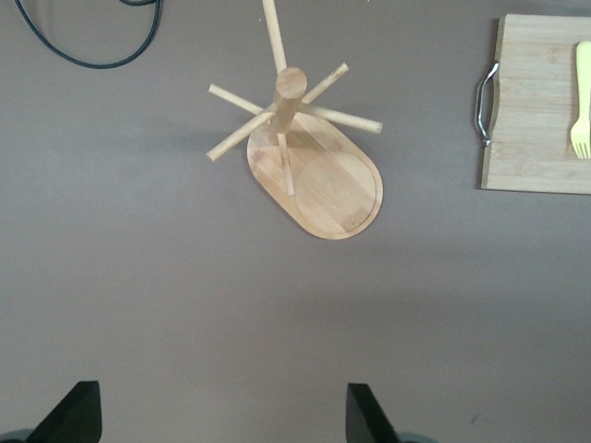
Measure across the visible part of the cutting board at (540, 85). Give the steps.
Real size ≈ 24.0 cm
Edges: (536, 191), (544, 16)
Apparent size = √((544 - 536)² + (191 - 16)²) = 175 px
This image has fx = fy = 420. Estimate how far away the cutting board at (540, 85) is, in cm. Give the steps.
Depth = focal length · real size / apparent size = 420 · 24.0 / 175 = 57.6 cm
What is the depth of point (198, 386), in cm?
65.7
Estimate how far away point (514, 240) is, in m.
0.623
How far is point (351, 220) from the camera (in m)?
0.615
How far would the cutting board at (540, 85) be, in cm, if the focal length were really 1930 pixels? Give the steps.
Depth = focal length · real size / apparent size = 1930 · 24.0 / 175 = 264.7 cm
